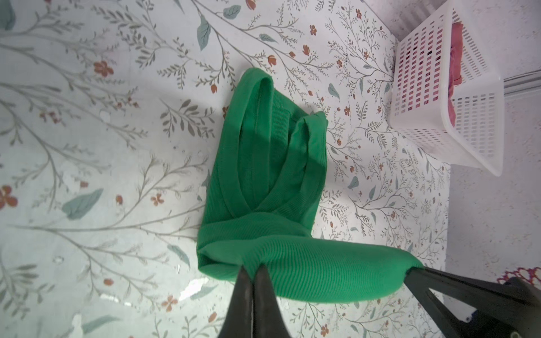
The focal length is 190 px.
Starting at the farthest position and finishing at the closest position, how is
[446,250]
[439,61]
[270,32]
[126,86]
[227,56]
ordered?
[446,250]
[439,61]
[270,32]
[227,56]
[126,86]

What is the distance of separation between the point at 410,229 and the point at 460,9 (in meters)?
0.434

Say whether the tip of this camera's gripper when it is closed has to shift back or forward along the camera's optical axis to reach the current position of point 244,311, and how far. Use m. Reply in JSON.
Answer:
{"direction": "back", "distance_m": 0.030}

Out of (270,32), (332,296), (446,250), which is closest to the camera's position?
(332,296)

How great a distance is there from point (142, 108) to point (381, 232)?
462mm

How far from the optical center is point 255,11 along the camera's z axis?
0.864 feet

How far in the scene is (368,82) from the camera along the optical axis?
38.5cm

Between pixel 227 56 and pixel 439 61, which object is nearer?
pixel 227 56

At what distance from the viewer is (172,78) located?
20.9 centimetres

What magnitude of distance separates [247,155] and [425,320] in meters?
0.610

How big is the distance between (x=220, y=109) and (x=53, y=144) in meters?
0.157

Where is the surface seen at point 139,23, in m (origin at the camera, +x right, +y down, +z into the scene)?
(-0.119, -0.140, 0.196)

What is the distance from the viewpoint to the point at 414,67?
0.375 m

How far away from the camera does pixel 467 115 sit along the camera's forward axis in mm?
516

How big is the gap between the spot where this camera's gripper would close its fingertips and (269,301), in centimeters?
2.7

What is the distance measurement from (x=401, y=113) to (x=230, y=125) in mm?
363

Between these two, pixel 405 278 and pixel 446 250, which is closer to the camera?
pixel 405 278

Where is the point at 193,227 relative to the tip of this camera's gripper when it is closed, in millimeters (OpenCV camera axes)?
(-68, 13, 121)

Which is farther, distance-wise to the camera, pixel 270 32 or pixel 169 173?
pixel 270 32

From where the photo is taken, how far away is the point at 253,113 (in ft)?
0.788

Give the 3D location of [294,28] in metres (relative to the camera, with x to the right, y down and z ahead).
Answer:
(0.062, -0.204, 0.296)

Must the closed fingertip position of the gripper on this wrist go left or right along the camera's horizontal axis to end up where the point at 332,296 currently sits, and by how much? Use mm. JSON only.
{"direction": "right", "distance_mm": 46}

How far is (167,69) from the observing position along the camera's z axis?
207 millimetres

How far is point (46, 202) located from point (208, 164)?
0.140 meters

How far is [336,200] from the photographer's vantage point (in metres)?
0.328

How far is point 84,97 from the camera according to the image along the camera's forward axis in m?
0.173

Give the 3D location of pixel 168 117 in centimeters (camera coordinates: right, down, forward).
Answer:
(-9.4, -5.1, 20.6)
